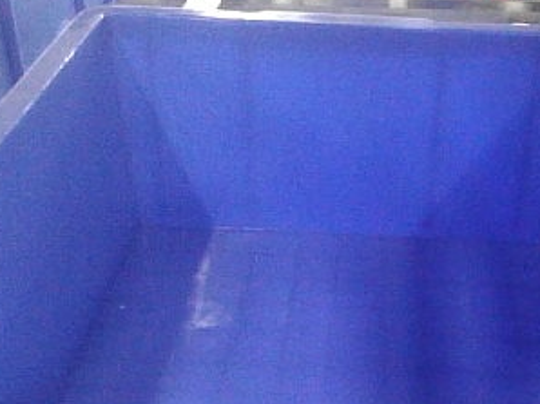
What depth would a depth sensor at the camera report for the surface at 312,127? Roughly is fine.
641 millimeters.

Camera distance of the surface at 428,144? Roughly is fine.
634 millimeters.

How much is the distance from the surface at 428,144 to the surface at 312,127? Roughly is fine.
84 millimeters.

